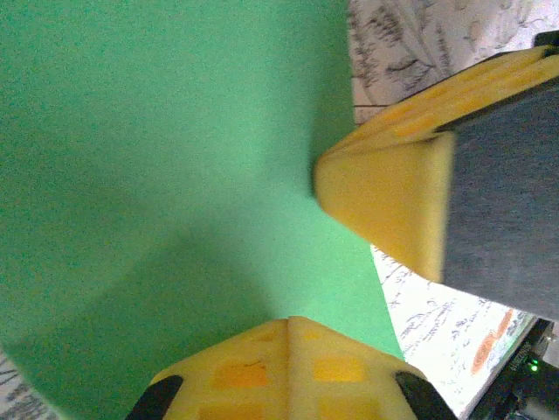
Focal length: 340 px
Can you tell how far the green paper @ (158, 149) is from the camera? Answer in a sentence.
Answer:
Measured from the camera, the green paper @ (158, 149) is 6.9 centimeters away.
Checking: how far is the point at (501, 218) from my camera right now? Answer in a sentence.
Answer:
The point at (501, 218) lies at roughly 6.9 centimeters from the camera.
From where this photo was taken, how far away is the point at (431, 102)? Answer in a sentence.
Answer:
The point at (431, 102) has a depth from the camera of 8.9 centimeters.
